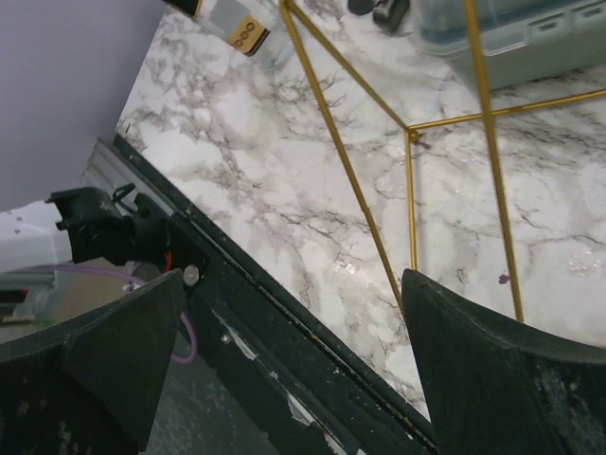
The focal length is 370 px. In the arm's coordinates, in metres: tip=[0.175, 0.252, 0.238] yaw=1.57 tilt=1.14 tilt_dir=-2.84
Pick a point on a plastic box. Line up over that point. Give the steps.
Plastic box: pixel (533, 38)
Spot straight below the gripper: (437, 287)
Error right in the picture ≈ 0.095 m
Error up in the picture ≈ 0.136 m
Picture right, in the arm's axes = (cos(yaw), sin(yaw)) = (cos(1.57), sin(1.57)) = (0.001, 1.000)
Picture up, in the arm's axes = (-sin(yaw), cos(yaw)) = (-1.000, 0.001)
Move = error right × picture right + error up × picture up = 0.095 × (0.001, 1.000) + 0.136 × (-1.000, 0.001) = (-0.136, 0.095) m
Target = tip + move = (0.175, 0.252) + (-0.136, 0.095) = (0.039, 0.347) m
Length of the move = √((-0.136)² + 0.095²) = 0.166 m
Already lined up (within 0.02 m)? 0.166 ≥ 0.02, so no
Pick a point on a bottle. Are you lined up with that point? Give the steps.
Bottle: pixel (251, 26)
Spot straight below the gripper: (437, 287)
Error right in the picture ≈ -0.144 m
Error up in the picture ≈ 0.273 m
Picture right, in the arm's axes = (cos(yaw), sin(yaw)) = (cos(1.57), sin(1.57)) = (0.001, 1.000)
Picture up, in the arm's axes = (-sin(yaw), cos(yaw)) = (-1.000, 0.001)
Move = error right × picture right + error up × picture up = -0.144 × (0.001, 1.000) + 0.273 × (-1.000, 0.001) = (-0.273, -0.144) m
Target = tip + move = (0.175, 0.252) + (-0.273, -0.144) = (-0.098, 0.108) m
Length of the move = √((-0.273)² + (-0.144)²) = 0.309 m
Lined up (within 0.02 m)? 0.309 ≥ 0.02, so no
